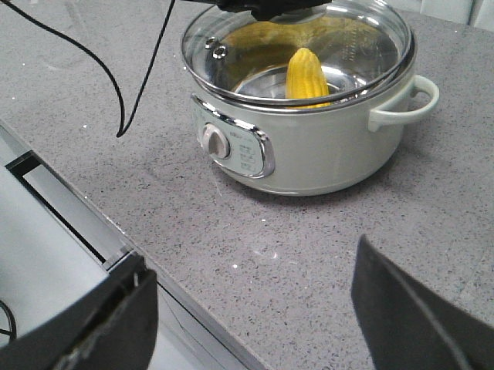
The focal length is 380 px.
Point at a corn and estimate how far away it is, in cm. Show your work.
Position in the image: (306, 80)
Edge pixels: (287, 73), (323, 73)
Size in the image = 323 - 287 = 36 px
Physical size ≈ 4.2 cm
Distance from the camera = focal length × physical size / size in the image = 380 × 4.2 / 36 = 44.3 cm
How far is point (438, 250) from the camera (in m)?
0.374
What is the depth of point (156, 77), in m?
0.648
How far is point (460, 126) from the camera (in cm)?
48.9
